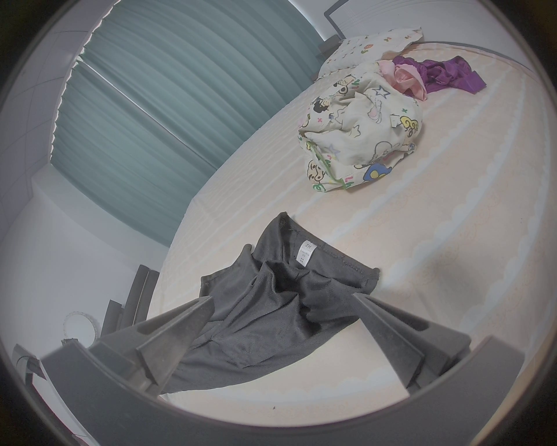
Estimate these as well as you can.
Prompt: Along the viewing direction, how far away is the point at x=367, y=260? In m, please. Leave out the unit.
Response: 0.139

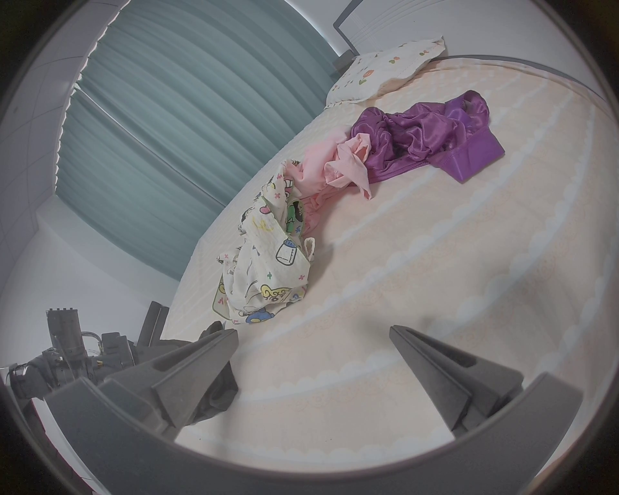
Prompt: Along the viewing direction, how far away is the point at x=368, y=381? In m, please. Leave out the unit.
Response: 0.115

